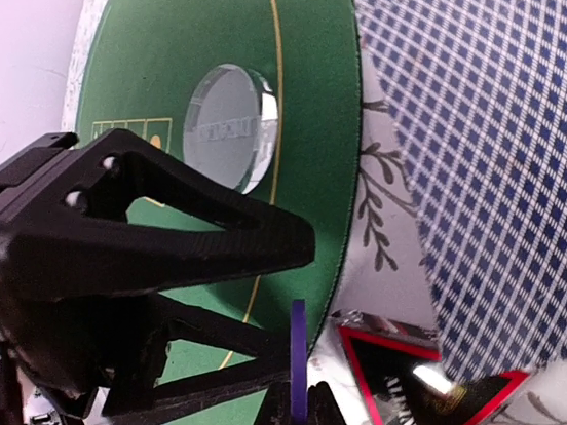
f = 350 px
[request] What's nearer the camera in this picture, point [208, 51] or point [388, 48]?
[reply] It looks like point [388, 48] is nearer.
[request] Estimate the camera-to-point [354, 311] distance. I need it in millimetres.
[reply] Its depth is about 112 millimetres.
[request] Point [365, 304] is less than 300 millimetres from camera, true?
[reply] yes
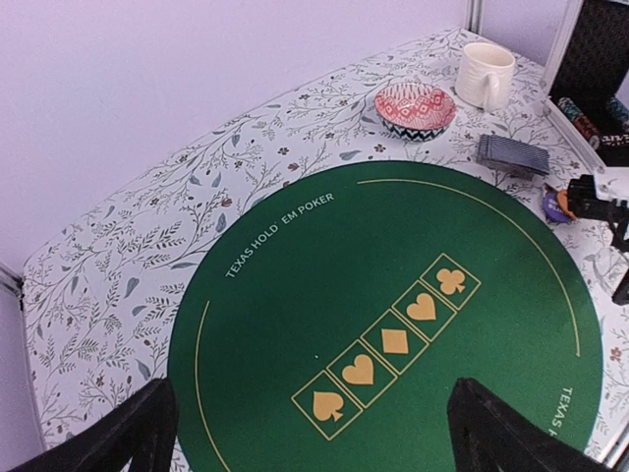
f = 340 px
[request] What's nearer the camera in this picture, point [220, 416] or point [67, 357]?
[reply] It looks like point [220, 416] is nearer.
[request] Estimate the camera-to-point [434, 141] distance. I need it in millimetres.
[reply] Its depth is about 459 millimetres.
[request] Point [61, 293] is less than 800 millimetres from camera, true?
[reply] yes
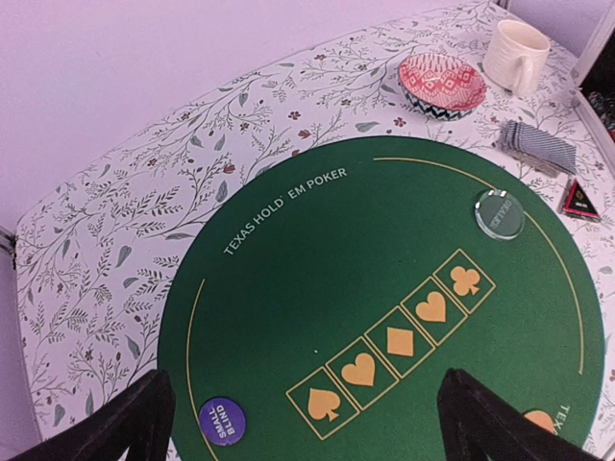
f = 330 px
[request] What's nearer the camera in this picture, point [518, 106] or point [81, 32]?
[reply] It looks like point [81, 32] is nearer.
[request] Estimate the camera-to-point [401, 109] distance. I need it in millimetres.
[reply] Its depth is about 414 millimetres.
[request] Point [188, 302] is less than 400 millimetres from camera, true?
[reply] yes
